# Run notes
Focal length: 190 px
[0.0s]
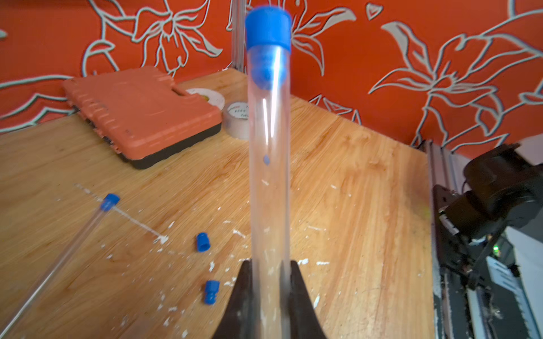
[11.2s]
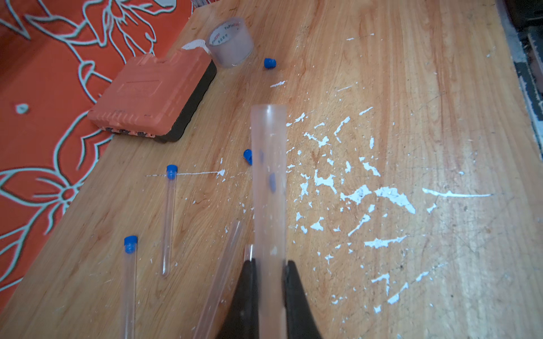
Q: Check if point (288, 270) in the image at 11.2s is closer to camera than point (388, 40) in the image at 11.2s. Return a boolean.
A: True
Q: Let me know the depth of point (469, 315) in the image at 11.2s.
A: 145 millimeters from the camera.
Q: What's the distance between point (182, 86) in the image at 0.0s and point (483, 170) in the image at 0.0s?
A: About 693 millimeters, straight-line.
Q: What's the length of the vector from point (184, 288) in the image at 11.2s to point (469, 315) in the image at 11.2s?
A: Estimated: 276 millimeters.
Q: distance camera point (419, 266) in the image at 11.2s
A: I'd estimate 167 millimeters.
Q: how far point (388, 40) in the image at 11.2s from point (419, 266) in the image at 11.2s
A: It's about 294 millimeters.
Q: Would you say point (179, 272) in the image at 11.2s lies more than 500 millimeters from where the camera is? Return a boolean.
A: False
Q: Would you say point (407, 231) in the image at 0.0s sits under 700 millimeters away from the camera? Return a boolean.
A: True
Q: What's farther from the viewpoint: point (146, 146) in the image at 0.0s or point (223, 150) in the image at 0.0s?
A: Point (223, 150) in the image at 0.0s lies farther out.
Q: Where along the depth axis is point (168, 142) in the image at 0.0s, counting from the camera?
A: It's about 337 millimeters away.
